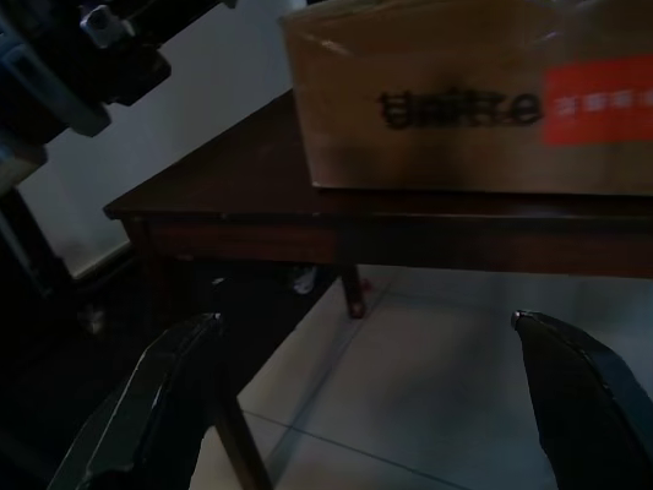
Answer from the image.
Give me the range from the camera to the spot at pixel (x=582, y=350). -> Roughly 8.5 centimeters
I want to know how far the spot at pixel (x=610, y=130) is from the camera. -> Roughly 36.7 centimeters
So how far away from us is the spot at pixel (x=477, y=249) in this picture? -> Roughly 43.0 centimeters
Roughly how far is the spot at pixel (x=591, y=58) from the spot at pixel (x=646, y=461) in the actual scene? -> Roughly 35.3 centimeters
